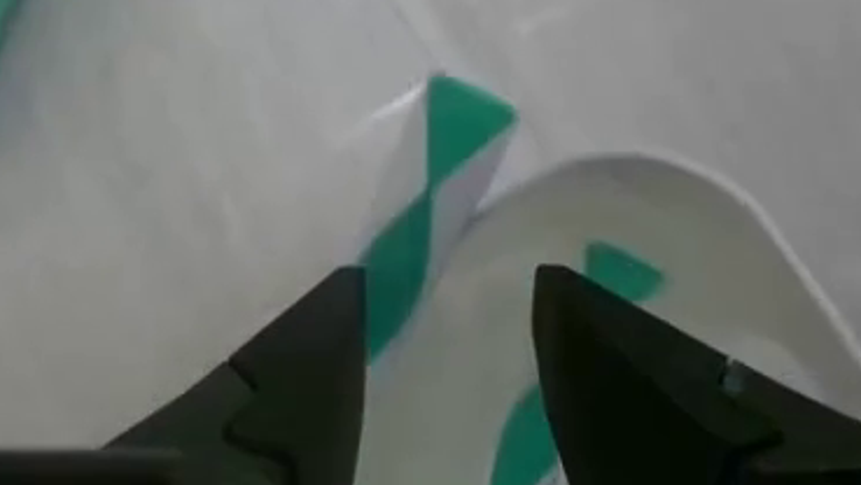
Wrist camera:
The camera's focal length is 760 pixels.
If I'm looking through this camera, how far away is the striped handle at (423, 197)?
18.2 cm.

